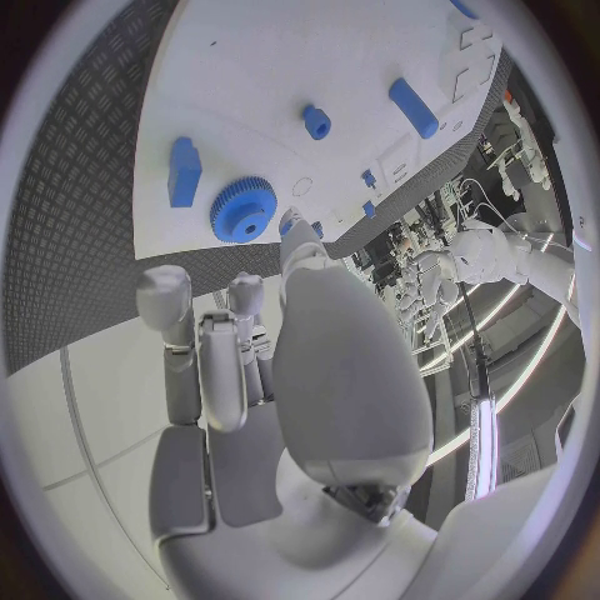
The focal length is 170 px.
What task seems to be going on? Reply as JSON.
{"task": "handling or sorting blue parts on a white board", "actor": "robot hand"}
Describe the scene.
A pale grey robot hand reaches towards a white board holding several blue parts, including a toothed wheel, a rod and a block. The board rests on a dark textured surface. In the background are another white robotic arm, cluttered equipment and bright curved strips of light.
Determine whether pixel column 151, row 250 is positioned at a distance of less than 7cm from the camera.
No.
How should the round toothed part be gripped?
Close the fingers on opposite sides of its rim or on its raised hub, keeping it level as you lift.
Estimate the distance from the camera to the gear at column 244, row 210. Answer in a sentence.
It's roughly 11.8cm from the lens.
